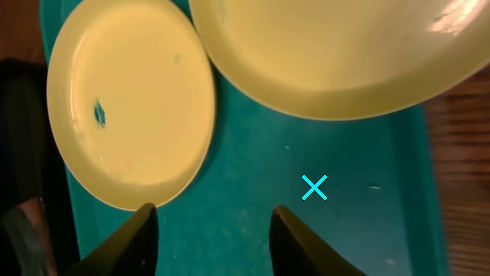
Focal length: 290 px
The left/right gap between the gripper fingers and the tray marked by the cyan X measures 68 millimetres to the right.
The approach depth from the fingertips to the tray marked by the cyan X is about 87 millimetres.
